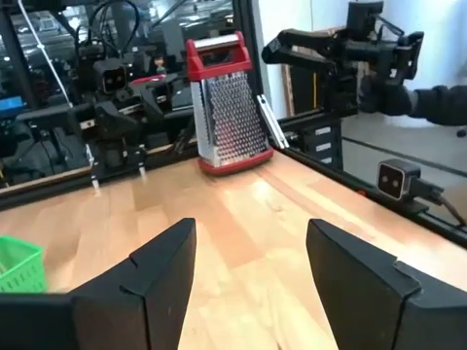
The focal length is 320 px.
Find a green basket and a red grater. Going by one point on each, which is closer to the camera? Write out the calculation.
Green basket: pixel (12, 268), depth ≈ 35.0 cm
Red grater: pixel (234, 149), depth ≈ 62.9 cm
Compare the depths: 35.0 < 62.9
Answer: green basket
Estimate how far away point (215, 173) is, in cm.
63.0
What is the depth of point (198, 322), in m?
0.307
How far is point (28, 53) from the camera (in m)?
1.092
